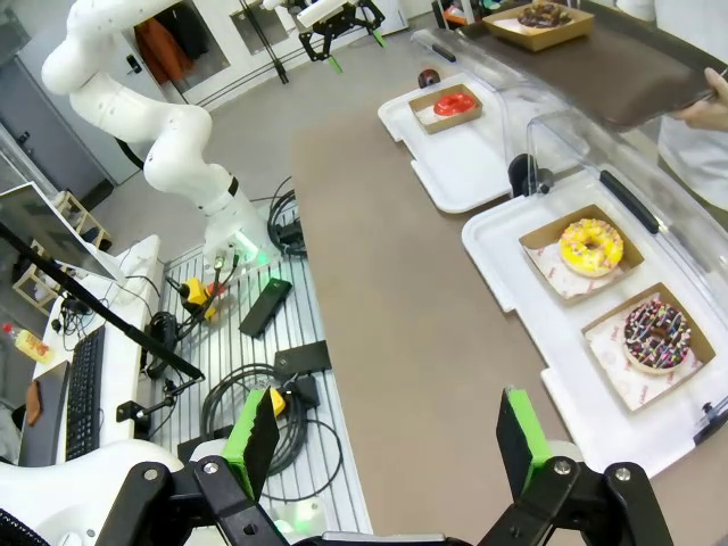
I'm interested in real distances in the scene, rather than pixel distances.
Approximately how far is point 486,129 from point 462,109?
73 millimetres

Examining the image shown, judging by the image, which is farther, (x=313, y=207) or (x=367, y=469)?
(x=313, y=207)

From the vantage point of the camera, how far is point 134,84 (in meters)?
3.26

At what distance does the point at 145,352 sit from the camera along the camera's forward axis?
0.97 meters

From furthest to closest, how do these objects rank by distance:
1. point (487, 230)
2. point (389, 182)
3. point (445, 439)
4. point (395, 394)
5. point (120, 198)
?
point (120, 198), point (389, 182), point (487, 230), point (395, 394), point (445, 439)

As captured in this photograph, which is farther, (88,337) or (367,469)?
(88,337)

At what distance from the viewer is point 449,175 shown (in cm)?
74.3

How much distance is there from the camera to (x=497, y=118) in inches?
31.49

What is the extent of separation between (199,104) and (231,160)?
1.55m

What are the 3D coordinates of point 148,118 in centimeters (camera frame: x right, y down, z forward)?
(-46.3, -35.2, 75.0)

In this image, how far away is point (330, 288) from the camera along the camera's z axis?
0.69m

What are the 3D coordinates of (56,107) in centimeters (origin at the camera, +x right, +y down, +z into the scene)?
(-341.1, -194.4, 333.2)

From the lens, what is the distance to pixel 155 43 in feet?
10.32

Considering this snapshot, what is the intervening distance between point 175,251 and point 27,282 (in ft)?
4.68

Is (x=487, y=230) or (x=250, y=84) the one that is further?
(x=250, y=84)

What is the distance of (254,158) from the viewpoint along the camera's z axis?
2.85m

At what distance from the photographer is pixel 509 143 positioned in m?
0.61

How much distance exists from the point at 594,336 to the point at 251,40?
165.76 inches

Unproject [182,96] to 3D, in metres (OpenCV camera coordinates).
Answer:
(-1.919, -1.972, 3.744)

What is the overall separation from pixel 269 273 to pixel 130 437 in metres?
0.51

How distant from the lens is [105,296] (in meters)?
1.07

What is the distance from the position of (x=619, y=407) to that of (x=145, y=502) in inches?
19.39

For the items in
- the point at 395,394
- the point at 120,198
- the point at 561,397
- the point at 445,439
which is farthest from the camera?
the point at 120,198
